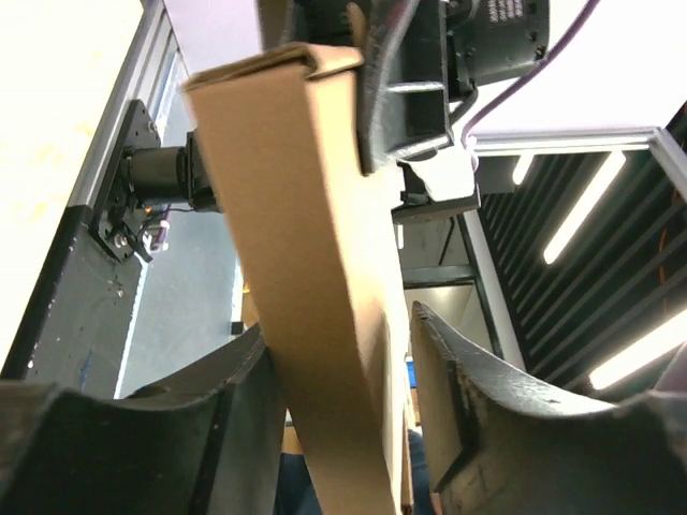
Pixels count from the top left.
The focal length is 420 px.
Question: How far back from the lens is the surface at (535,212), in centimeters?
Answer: 393.4

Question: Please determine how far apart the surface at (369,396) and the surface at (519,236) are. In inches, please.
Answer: 172.3

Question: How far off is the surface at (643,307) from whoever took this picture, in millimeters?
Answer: 2858

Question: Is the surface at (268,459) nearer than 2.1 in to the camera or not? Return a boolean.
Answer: False

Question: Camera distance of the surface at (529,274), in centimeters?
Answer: 403.6

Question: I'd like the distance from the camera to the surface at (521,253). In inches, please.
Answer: 162.0

